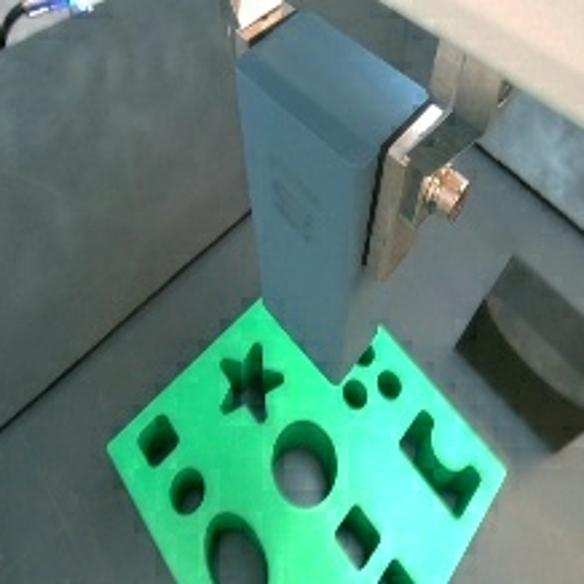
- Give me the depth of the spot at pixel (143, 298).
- 44.0 cm.
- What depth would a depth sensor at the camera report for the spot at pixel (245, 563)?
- 34.2 cm.
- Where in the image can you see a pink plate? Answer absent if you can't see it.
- absent
